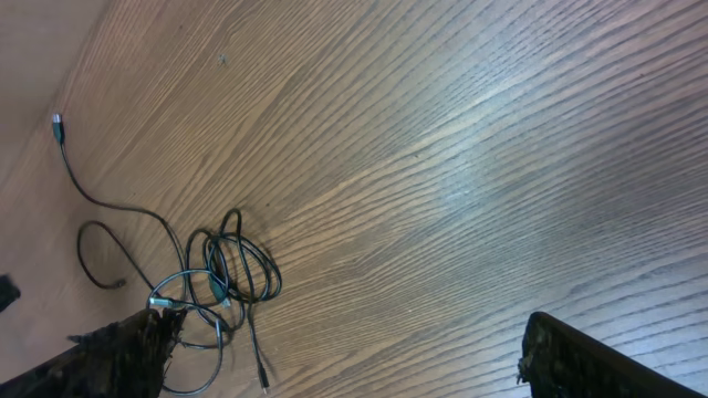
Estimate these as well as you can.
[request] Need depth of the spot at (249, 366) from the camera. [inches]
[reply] Approximately 18.8 in
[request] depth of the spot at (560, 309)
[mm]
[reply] Approximately 285 mm
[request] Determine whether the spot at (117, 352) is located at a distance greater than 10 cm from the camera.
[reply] No
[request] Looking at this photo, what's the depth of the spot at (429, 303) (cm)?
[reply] Approximately 33.7 cm
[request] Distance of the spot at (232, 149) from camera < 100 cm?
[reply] Yes
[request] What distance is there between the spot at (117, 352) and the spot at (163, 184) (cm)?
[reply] Approximately 47.1 cm
